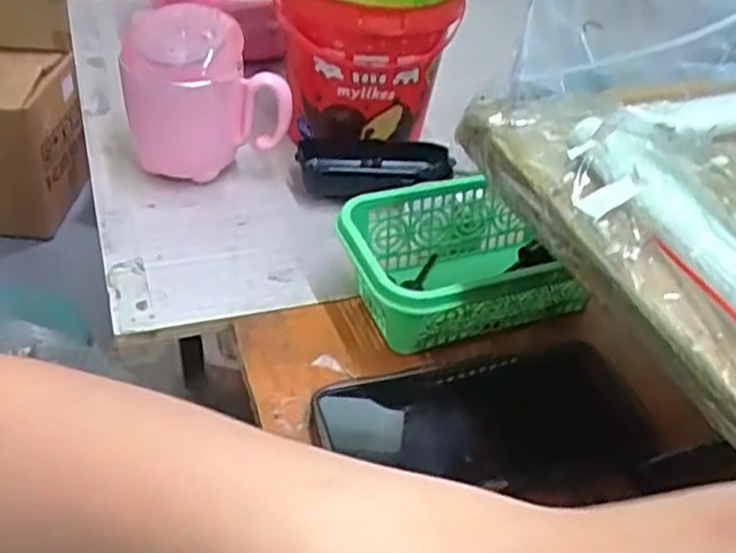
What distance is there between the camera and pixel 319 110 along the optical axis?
525 mm

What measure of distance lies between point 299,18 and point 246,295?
0.20 meters

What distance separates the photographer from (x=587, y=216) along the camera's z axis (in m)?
0.30

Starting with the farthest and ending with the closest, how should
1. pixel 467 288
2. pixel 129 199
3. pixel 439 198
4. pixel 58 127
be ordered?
pixel 58 127, pixel 129 199, pixel 439 198, pixel 467 288

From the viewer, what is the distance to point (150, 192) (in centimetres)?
49.8

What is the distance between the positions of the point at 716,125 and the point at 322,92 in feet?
0.88

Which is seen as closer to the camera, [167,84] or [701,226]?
[701,226]

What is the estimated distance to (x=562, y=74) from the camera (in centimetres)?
46.0

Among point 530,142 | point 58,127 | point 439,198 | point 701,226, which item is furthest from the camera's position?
point 58,127

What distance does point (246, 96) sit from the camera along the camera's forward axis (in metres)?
0.48

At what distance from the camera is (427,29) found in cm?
49.6

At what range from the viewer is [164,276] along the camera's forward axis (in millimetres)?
445

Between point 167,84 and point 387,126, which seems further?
point 387,126

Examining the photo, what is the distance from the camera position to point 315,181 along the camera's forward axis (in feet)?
1.74

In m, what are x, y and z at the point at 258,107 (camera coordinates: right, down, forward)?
(-0.074, -0.113, 0.496)

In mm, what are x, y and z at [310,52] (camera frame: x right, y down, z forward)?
(-39, -151, 497)

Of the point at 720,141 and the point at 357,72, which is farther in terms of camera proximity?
the point at 357,72

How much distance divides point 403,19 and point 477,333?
0.680ft

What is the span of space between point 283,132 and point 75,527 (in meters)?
0.38

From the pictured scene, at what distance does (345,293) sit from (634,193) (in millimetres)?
195

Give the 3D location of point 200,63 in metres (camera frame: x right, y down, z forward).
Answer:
(-0.104, -0.132, 0.457)

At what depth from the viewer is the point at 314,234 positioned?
1.621 feet

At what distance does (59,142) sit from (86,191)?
146 mm
